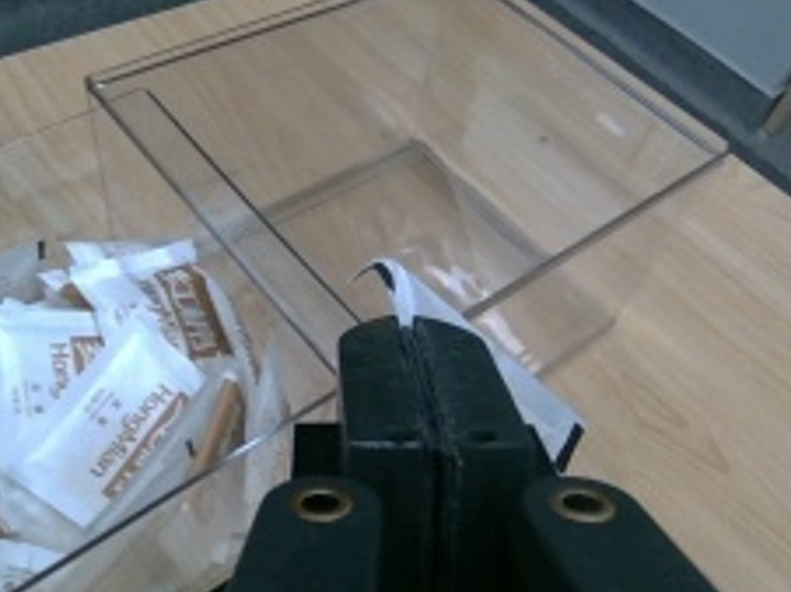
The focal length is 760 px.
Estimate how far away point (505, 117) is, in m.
0.38
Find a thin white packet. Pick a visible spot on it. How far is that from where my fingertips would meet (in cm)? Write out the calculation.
Where the fingertips would meet: at (398, 376), depth ≈ 11.2 cm
Thin white packet: at (89, 446), depth ≈ 24.3 cm
Forward = object depth − fingertip depth = 24.3 − 11.2 = 13.1 cm
Right of the fingertips ≈ -8.8 cm
Down from the fingertips ≈ 3.0 cm
Total distance = √(forward² + right² + down²) = √(13.1² + (-8.8)² + 3.0²) = 16.1 cm
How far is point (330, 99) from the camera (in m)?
0.37
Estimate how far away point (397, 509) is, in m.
0.08
